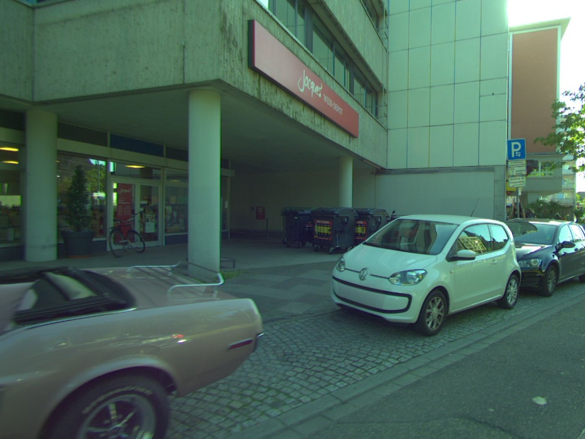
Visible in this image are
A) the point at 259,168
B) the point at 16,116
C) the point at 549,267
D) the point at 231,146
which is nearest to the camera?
the point at 549,267

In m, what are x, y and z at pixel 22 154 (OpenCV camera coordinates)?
(-6.55, -1.53, 10.44)

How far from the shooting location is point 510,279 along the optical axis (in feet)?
21.3

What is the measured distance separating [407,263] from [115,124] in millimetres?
9483

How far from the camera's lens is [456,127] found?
19.2 m

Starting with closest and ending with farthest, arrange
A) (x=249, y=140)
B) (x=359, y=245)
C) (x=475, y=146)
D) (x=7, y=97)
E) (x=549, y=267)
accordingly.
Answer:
1. (x=359, y=245)
2. (x=549, y=267)
3. (x=7, y=97)
4. (x=249, y=140)
5. (x=475, y=146)

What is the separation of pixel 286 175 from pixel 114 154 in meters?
12.2

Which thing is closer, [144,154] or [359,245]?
[359,245]

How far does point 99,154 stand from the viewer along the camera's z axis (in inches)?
482

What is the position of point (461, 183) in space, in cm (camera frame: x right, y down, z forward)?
(804, -163, 1889)

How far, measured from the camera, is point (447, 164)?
19419 millimetres

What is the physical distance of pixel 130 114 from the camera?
1036 centimetres

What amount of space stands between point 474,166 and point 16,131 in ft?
57.2

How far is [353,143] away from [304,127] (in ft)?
13.4

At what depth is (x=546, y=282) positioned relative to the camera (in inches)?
291

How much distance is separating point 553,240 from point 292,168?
15508 millimetres

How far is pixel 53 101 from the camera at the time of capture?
9396 millimetres

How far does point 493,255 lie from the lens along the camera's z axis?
6.00m

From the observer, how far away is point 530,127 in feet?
147

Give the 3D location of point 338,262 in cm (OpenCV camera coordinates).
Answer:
(68, 60, 595)

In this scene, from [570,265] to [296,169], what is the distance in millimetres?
16477

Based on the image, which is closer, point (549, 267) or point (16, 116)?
point (549, 267)
